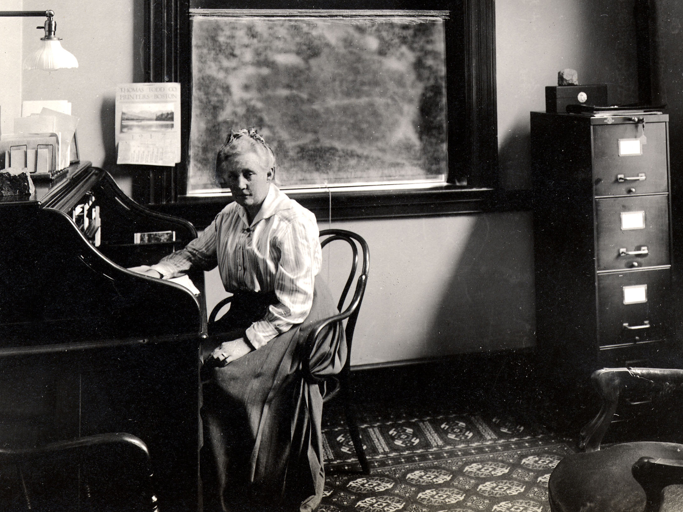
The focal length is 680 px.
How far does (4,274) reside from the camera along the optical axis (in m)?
1.87

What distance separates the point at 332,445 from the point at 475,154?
1681 millimetres

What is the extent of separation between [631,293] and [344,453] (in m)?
1.55

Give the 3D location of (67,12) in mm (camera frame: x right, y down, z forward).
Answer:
(-1245, -1108, 3103)

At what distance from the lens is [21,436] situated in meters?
2.00

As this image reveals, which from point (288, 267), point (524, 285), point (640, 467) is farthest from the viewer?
point (524, 285)

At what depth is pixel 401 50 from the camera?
361cm

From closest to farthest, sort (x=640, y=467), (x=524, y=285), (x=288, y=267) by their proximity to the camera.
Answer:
1. (x=640, y=467)
2. (x=288, y=267)
3. (x=524, y=285)

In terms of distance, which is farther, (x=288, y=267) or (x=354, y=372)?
(x=354, y=372)

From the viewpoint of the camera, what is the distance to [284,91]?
3.47 m

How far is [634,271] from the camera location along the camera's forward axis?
324cm

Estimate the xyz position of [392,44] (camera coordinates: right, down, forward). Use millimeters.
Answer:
(267, -1112, 3589)

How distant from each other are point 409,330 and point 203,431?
1.66 metres

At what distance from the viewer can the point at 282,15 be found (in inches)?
135

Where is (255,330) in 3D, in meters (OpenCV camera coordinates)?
(-0.29, 0.25, 2.33)

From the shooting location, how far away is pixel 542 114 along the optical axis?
3.52 metres

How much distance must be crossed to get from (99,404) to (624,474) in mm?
1516

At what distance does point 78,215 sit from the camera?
2.43 m

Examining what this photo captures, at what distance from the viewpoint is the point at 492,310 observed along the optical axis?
12.4 ft

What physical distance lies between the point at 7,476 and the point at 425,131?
8.49ft

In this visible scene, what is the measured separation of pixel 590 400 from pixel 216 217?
6.59ft

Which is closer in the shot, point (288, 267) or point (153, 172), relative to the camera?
point (288, 267)

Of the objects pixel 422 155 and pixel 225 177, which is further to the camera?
pixel 422 155
